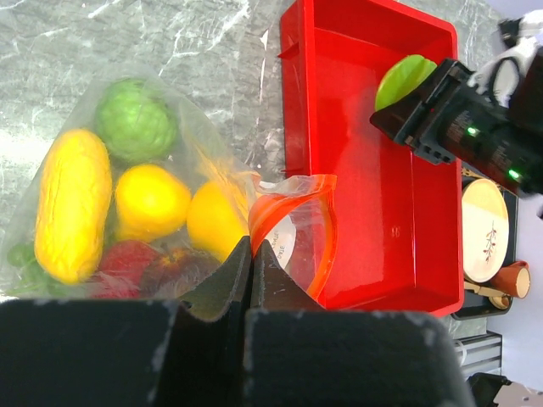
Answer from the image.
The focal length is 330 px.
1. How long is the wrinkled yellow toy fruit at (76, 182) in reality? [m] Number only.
0.119
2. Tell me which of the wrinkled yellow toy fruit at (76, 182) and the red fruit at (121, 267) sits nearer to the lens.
wrinkled yellow toy fruit
